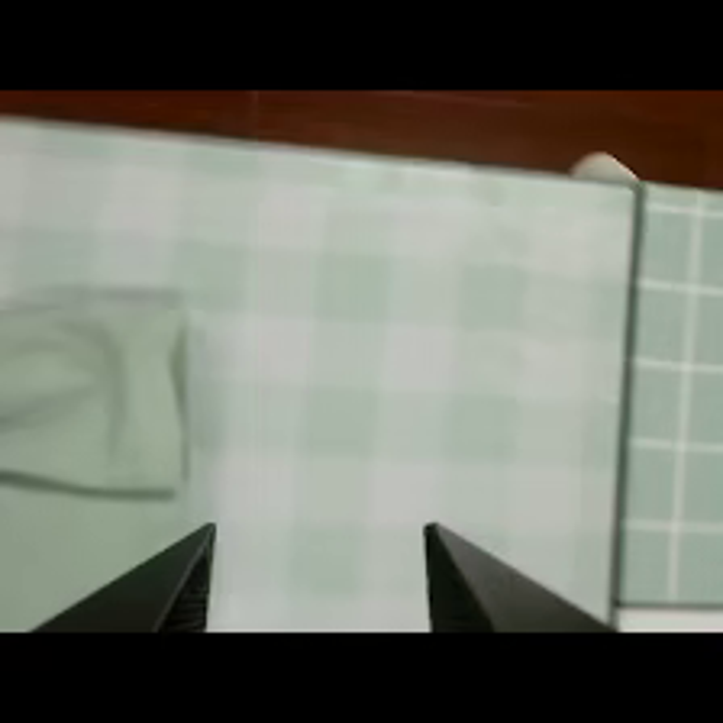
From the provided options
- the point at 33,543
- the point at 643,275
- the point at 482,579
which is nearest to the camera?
the point at 482,579

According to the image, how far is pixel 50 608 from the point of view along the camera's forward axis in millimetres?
367

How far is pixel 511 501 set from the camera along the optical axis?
1.380 feet

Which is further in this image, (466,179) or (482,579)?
(466,179)

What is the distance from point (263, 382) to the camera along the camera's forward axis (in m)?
0.39

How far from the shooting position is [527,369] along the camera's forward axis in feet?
1.42

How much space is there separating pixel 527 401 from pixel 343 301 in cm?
12.2

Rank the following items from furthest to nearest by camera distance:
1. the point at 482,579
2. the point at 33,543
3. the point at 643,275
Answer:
the point at 643,275 → the point at 33,543 → the point at 482,579

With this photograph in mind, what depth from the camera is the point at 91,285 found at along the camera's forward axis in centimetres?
39.0

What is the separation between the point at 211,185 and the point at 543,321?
20.9cm

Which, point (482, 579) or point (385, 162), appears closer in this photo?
point (482, 579)

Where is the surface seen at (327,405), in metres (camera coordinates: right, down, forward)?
(0.008, 0.001, 0.406)

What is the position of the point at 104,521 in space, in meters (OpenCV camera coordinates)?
(-0.106, 0.060, 0.377)

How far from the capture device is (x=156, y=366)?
38.4 cm

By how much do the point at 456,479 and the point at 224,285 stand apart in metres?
0.17

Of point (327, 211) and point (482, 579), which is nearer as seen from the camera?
point (482, 579)

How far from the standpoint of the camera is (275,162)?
424mm

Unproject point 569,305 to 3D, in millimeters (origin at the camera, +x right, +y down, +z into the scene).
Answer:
(153, -59, 443)

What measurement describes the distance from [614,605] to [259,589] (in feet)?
0.68

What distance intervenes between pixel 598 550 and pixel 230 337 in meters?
0.24

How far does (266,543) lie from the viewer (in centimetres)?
38.3

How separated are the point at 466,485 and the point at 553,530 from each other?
0.06 meters

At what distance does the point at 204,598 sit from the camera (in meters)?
0.18
